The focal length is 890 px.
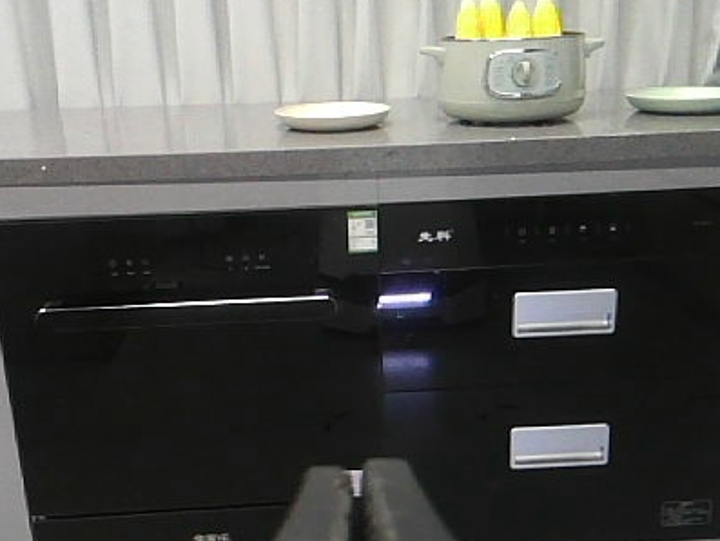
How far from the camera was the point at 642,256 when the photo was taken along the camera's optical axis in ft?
4.637

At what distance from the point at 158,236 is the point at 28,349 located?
271mm

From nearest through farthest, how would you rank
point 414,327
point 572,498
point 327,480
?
point 327,480, point 414,327, point 572,498

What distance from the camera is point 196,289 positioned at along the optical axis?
1383 mm

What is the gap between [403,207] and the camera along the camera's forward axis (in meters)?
1.366

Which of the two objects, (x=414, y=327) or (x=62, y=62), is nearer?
(x=414, y=327)

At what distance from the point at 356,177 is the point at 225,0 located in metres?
0.735

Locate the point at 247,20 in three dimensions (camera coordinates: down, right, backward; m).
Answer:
(-0.515, -0.232, -1.882)

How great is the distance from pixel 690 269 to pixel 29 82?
1375 mm

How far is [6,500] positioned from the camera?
1460 mm

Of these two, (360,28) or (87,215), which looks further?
(360,28)

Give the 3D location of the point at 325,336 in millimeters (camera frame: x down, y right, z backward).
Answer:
(105, -54, -1416)

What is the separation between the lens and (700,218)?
1.399 m

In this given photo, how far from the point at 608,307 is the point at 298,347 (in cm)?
49.6

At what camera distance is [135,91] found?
1921 millimetres

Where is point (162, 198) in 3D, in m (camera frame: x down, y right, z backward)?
(-0.106, -0.293, -1.336)

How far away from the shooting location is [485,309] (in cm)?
142.3

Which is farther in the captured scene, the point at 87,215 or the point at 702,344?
the point at 702,344

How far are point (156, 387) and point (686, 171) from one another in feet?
2.888

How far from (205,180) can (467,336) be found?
1.561 feet

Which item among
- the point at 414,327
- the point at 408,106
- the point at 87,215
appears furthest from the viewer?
the point at 408,106

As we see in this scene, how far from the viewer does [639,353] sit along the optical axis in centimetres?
146.2

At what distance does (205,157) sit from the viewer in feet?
4.329
